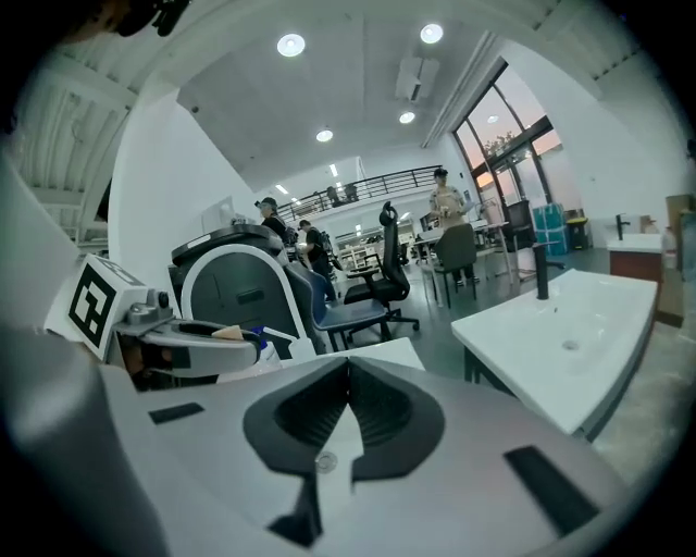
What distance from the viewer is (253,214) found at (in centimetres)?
259.5

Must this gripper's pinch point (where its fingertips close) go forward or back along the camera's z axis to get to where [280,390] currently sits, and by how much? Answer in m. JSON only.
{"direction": "back", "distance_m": 0.051}

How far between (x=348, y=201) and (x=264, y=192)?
3.147 meters

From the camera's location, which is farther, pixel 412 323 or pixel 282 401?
pixel 412 323

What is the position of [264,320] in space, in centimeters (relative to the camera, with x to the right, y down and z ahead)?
(-36.2, 19.2, 64.7)

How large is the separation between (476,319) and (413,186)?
6133 millimetres

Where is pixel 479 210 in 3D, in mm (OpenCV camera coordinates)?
(4064, -2043, 4092)

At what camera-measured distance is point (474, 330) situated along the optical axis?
0.364 m

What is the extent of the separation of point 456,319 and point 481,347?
117.2 cm

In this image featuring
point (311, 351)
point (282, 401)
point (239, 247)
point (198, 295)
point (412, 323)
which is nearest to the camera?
point (282, 401)

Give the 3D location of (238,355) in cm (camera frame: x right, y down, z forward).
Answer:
(-9.4, 6.8, 11.6)

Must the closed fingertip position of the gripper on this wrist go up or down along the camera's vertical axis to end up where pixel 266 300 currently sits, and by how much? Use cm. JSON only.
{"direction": "down", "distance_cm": 5.4}

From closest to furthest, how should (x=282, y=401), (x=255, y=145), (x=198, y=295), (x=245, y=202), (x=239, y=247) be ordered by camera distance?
(x=282, y=401) < (x=239, y=247) < (x=198, y=295) < (x=245, y=202) < (x=255, y=145)

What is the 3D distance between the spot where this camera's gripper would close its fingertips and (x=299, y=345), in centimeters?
27.7

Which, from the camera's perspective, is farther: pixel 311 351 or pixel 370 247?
pixel 370 247

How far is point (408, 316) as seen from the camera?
1.647 meters

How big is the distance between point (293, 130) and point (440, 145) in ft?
16.463

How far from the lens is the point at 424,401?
4.7 centimetres

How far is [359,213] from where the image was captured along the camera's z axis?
543.5 centimetres

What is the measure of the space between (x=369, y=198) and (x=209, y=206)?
4827mm

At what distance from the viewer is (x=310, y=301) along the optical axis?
798 millimetres

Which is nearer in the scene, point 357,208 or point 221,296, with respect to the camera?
point 221,296

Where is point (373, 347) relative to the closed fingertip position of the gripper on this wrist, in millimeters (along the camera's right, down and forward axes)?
(73, 137, 303)

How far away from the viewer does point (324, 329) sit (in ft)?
2.732

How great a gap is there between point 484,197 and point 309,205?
5.852 m

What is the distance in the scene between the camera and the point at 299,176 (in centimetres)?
522.5

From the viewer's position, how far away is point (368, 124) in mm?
4009
